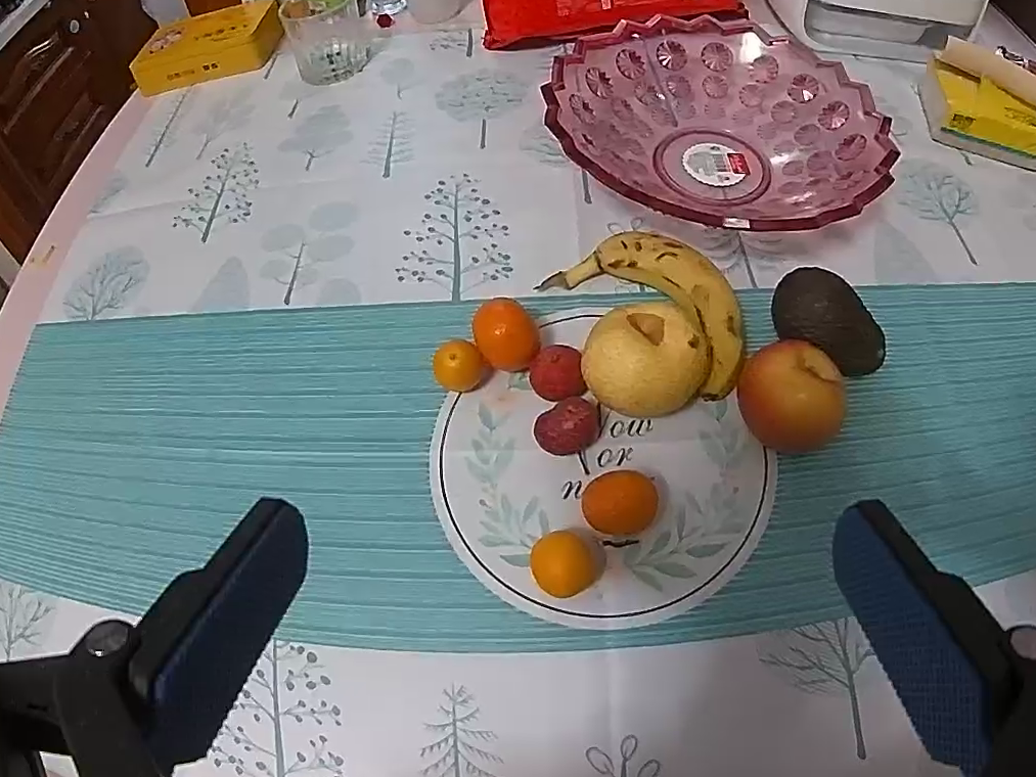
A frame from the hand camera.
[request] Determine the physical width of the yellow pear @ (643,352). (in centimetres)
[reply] Approximately 7.1cm.
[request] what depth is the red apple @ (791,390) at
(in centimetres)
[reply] Looks like 32.4cm.
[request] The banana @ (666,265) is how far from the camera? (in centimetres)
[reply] 40.9cm or so.
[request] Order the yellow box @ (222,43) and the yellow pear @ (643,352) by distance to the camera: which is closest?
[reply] Pretty sure it's the yellow pear.
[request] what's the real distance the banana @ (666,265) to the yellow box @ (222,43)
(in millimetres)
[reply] It's about 567mm.
